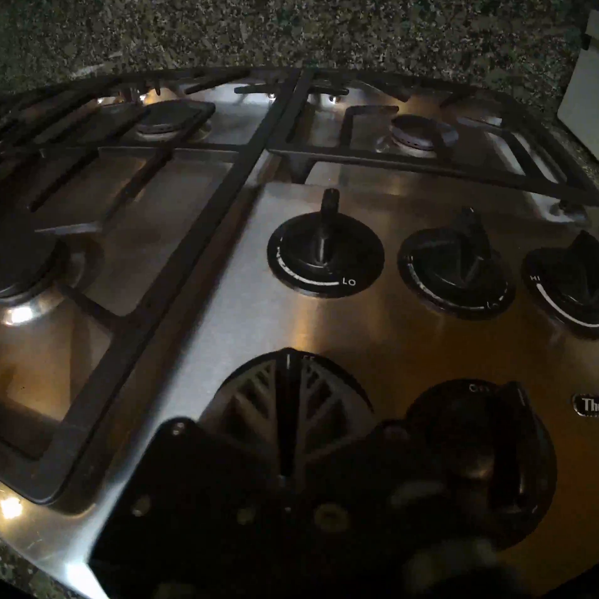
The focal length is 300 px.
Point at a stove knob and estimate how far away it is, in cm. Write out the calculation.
Location: (450, 266)
Opposite edges: (419, 295), (495, 251)
Size in pixels = sqrt((495 - 419)^2 + (295 - 251)^2) = 88 px
Real size ≈ 4.3 cm
Depth = focal length * real size / size in pixels = 300 * 4.3 / 88 = 14.7 cm
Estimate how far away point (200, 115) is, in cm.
28.7
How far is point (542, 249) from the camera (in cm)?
17.5
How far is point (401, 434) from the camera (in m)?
0.074
